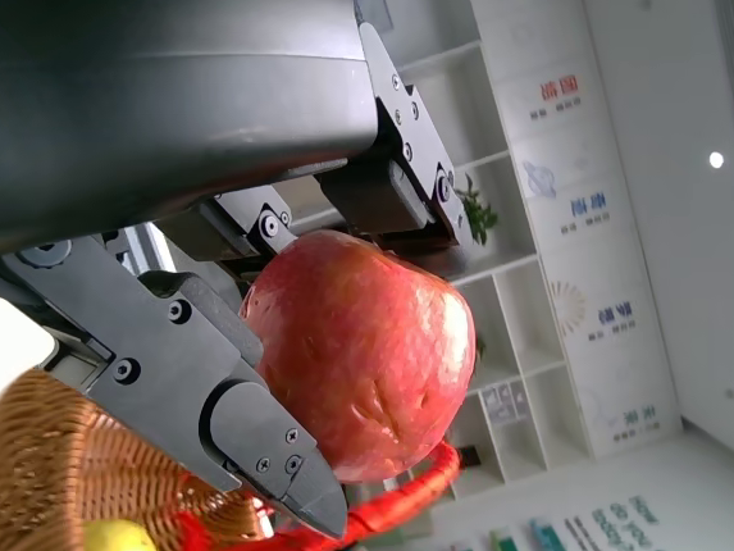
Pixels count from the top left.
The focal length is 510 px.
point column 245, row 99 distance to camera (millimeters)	70
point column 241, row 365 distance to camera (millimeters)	102
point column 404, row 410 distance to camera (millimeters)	135
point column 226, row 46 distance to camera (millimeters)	67
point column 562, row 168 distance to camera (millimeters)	3219
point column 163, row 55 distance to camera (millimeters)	61
